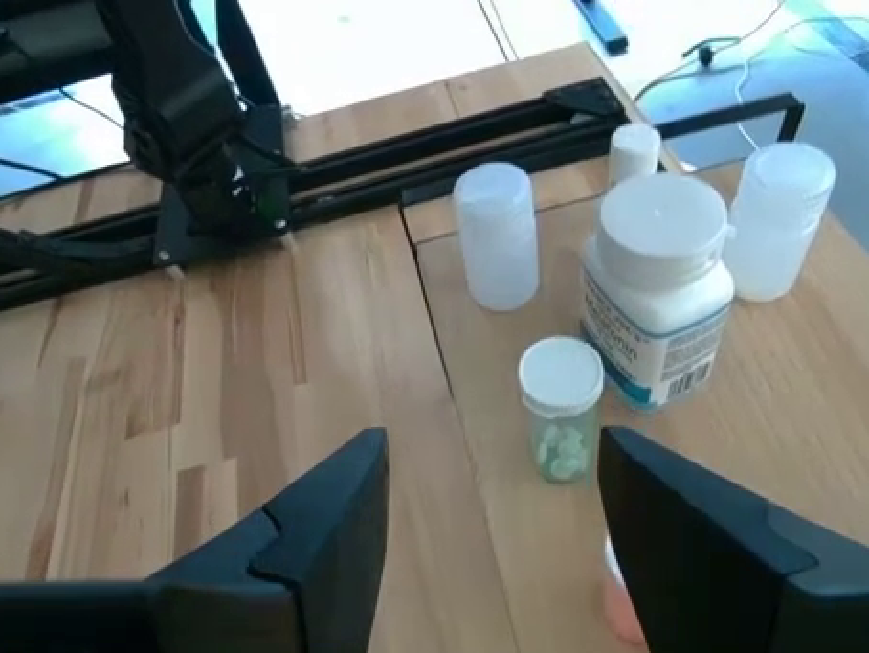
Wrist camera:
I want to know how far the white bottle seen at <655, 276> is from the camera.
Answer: 0.196 metres
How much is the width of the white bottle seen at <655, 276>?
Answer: 0.051 metres
